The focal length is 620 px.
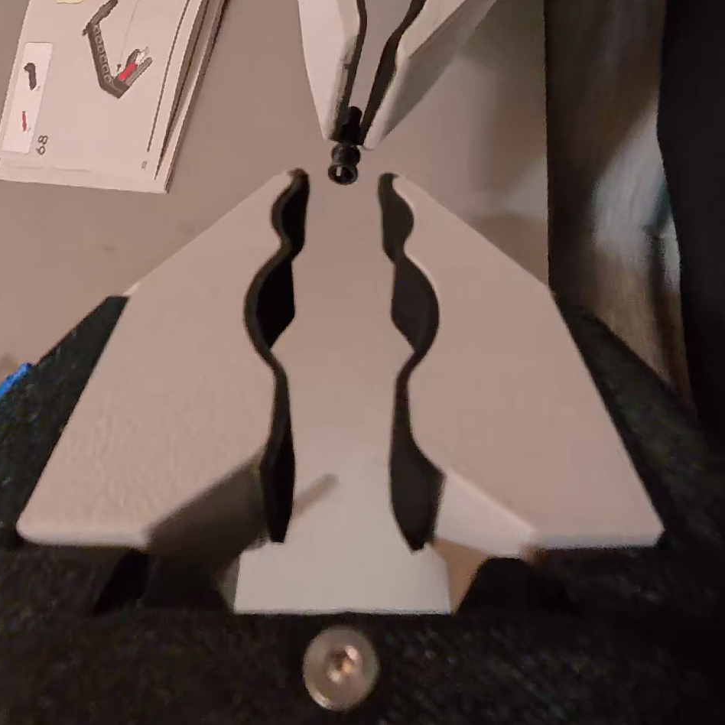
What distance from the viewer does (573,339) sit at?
9.0 cm

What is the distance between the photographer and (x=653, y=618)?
0.209 ft

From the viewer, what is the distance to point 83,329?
0.089m

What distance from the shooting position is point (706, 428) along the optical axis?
0.174m

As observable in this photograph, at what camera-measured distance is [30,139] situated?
27.2 centimetres

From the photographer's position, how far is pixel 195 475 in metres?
0.072

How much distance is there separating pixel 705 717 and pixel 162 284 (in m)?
0.082

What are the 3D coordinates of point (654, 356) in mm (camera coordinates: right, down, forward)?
(84, -4, 183)

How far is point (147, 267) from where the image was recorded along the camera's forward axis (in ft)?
0.795

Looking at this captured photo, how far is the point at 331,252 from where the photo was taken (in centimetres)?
21.7

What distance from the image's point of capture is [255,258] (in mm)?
102

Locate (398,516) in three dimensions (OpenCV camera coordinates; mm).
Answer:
(4, 18, 85)

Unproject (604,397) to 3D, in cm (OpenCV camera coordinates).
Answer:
(3.1, 0.3, 8.3)
